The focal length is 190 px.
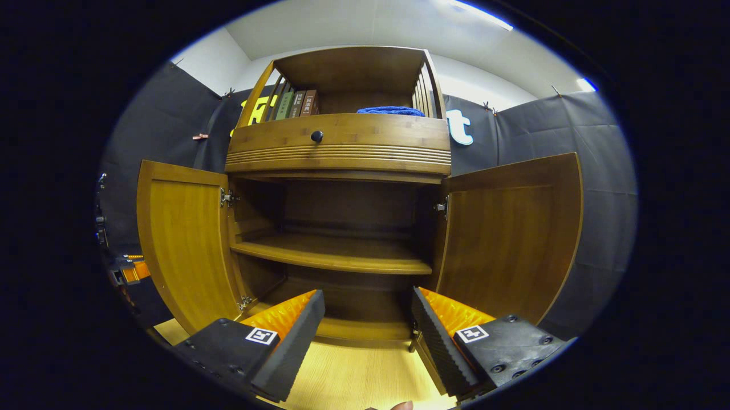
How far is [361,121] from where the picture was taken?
353mm

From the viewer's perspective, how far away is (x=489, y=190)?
0.725 feet

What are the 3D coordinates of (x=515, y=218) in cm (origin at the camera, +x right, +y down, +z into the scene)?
(18.0, 1.3, 16.7)

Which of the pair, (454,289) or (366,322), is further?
(366,322)

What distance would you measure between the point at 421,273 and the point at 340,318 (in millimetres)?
399

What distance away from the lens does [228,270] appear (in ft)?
1.241

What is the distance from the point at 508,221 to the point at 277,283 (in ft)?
2.759

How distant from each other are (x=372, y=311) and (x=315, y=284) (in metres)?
0.314

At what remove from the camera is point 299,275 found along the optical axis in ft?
2.578

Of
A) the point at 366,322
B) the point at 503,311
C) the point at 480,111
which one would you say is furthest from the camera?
the point at 480,111

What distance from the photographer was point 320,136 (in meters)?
0.338

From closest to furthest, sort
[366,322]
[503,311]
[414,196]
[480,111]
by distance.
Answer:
[503,311]
[366,322]
[414,196]
[480,111]

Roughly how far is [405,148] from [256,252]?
1.515 ft

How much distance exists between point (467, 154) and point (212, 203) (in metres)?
1.219

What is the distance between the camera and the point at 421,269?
0.399 meters

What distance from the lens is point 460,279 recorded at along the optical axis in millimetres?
278

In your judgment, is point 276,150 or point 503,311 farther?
point 276,150

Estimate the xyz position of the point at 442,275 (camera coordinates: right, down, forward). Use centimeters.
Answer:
(16.4, 16.0, 34.6)

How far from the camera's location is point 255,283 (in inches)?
20.23

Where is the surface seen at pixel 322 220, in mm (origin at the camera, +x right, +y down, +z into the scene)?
(-186, 51, 756)

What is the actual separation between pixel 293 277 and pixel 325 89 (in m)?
1.045

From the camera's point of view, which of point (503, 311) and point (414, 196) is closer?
point (503, 311)

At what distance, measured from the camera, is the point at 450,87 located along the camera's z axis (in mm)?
943
